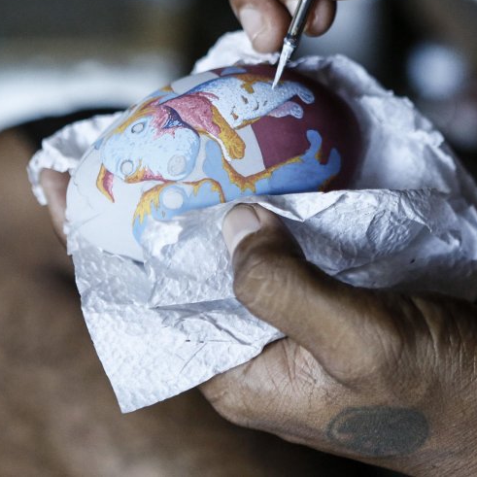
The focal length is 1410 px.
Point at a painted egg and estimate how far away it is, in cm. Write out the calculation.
Location: (210, 150)
Edges: (67, 196), (350, 109)
Size in pixels = √((350 - 67)² + (196 - 109)²) = 296 px
True size ≈ 10.0 cm
Depth = focal length · true size / size in pixels = 1410 · 10.0 / 296 = 47.6 cm
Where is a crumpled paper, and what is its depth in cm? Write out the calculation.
Location: (331, 230)
Edges: (83, 312), (463, 172)
Size in pixels = √((463 - 83)² + (312 - 172)²) = 405 px
True size ≈ 13.3 cm
Depth = focal length · true size / size in pixels = 1410 · 13.3 / 405 = 46.3 cm
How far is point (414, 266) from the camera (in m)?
0.475
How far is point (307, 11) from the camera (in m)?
0.485
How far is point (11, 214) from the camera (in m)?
0.578
